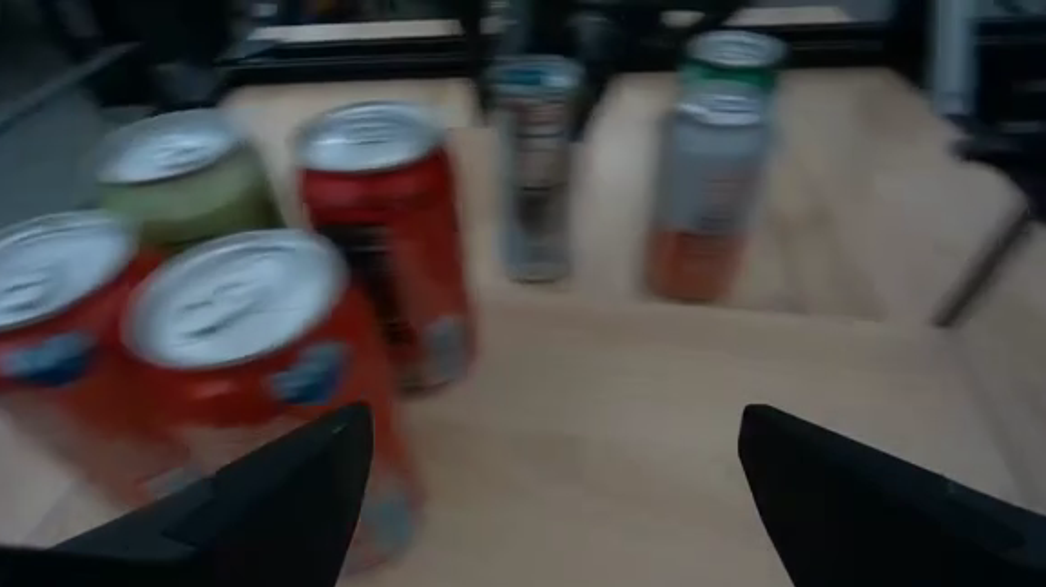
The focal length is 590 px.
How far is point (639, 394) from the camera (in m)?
0.287
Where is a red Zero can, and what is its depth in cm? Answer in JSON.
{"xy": [370, 147], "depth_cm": 21.6}
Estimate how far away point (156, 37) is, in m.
2.390
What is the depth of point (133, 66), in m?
2.475
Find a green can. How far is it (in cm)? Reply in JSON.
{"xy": [182, 178], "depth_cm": 21.0}
